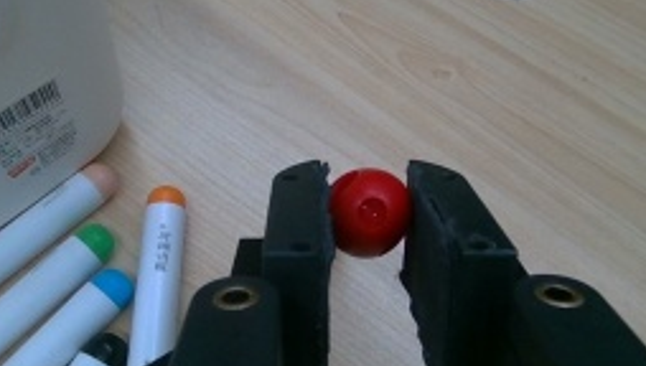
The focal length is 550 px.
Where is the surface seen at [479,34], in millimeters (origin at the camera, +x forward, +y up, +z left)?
(289, 78, -82)

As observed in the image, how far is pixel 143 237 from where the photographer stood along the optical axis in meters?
0.198

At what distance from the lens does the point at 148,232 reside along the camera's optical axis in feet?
0.650

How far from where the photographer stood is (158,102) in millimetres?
243

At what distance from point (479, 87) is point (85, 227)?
0.618 ft

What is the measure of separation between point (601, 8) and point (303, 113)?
190 millimetres

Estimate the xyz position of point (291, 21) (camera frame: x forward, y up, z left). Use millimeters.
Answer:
(277, 82, 16)

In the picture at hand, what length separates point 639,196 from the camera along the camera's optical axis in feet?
0.815

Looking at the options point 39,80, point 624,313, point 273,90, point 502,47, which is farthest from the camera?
point 502,47

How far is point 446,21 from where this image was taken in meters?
0.291

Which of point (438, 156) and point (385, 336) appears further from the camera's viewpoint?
point (438, 156)

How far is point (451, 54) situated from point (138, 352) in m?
0.200

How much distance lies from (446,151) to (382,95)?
0.132 feet

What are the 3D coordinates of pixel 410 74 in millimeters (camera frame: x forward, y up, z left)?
(269, 53, -43)

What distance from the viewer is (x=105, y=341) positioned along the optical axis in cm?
17.9

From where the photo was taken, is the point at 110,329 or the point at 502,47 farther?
the point at 502,47

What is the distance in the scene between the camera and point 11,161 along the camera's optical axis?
17.3 centimetres

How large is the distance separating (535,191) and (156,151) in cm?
16.5

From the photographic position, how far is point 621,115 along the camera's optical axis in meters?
0.272

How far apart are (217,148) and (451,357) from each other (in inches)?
6.92

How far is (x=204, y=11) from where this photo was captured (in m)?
0.274

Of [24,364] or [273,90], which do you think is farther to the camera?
[273,90]

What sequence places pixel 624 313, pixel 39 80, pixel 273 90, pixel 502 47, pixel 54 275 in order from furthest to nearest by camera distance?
pixel 502 47 > pixel 273 90 > pixel 624 313 > pixel 54 275 > pixel 39 80
